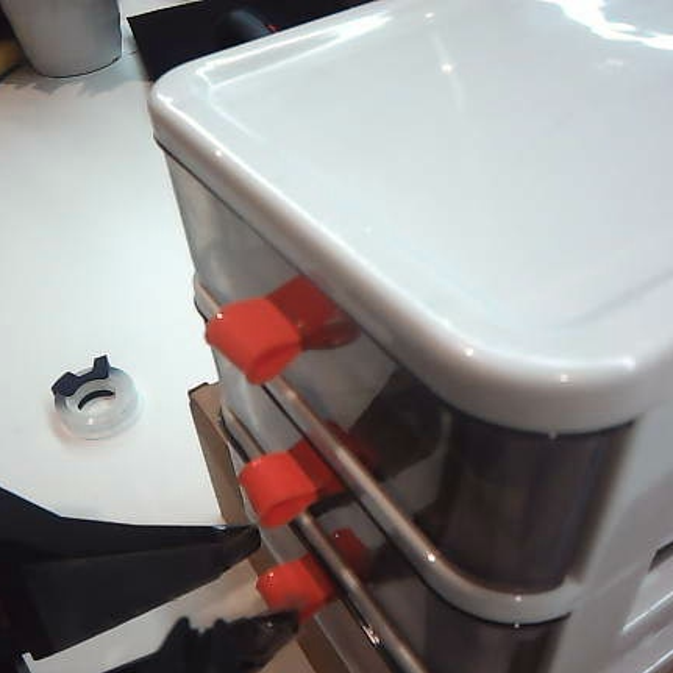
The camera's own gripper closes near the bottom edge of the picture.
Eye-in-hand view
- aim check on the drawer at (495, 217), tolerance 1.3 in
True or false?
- False
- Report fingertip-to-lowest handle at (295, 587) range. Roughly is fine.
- 4 in
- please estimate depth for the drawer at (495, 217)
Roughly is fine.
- 4 in
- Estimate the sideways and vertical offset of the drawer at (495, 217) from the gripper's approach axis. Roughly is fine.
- Right: 2 in, up: 2 in
